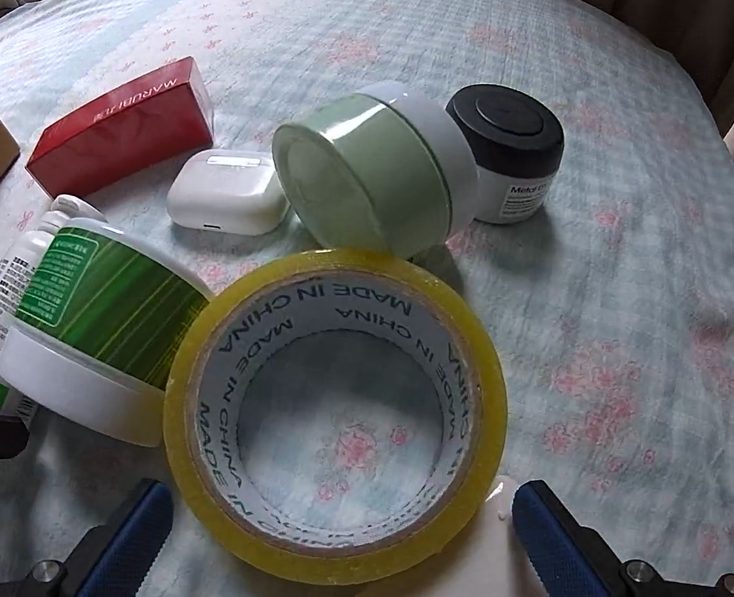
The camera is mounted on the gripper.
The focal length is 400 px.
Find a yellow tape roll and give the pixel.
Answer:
column 333, row 413
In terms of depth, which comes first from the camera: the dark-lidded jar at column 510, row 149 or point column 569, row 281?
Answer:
In the depth comparison of the dark-lidded jar at column 510, row 149 and point column 569, row 281, the closer one is the dark-lidded jar at column 510, row 149.
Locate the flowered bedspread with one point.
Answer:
column 636, row 288
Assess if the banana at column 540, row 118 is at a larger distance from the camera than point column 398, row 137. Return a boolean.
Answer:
This photo doesn't show any banana.
